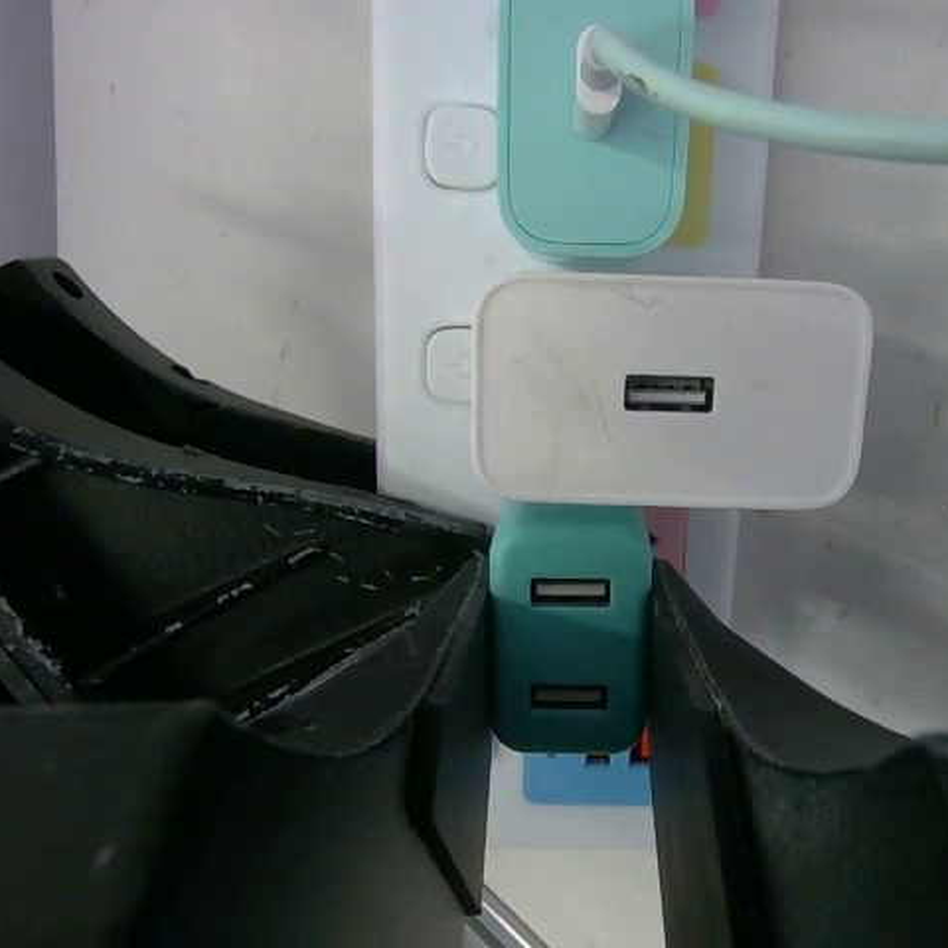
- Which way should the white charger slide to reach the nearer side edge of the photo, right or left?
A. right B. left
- A
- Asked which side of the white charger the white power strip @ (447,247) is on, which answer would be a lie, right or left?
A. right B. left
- A
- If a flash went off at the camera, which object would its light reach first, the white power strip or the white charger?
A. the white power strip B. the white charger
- B
